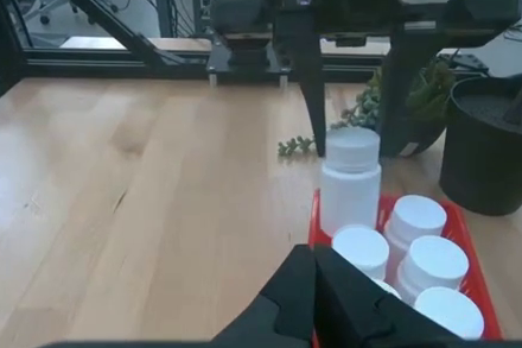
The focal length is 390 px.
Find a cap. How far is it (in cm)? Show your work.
Pixel: (350, 144)
Edge pixels: (327, 147), (379, 151)
Size in pixels = √((379 − 327)² + (151 − 147)²) = 52 px
Actual size ≈ 3.3 cm
Distance = focal length × actual size ÷ size in pixels = 390 × 3.3 ÷ 52 = 24.8 cm
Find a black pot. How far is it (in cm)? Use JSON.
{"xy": [514, 147], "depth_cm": 31.7}
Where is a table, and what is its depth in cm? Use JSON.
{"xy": [253, 247], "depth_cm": 33.5}
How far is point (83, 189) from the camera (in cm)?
38.9
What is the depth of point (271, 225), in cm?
35.8
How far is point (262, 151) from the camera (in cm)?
45.0
